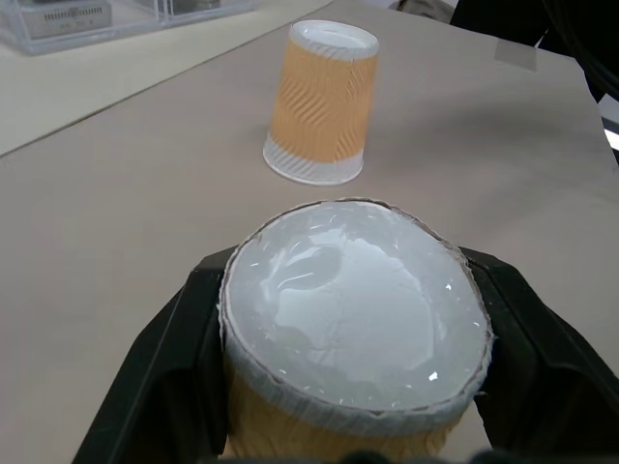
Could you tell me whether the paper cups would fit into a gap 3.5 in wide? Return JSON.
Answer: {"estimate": true}
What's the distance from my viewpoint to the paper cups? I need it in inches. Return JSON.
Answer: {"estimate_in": 8.7}
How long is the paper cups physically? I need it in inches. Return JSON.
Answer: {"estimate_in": 4.0}
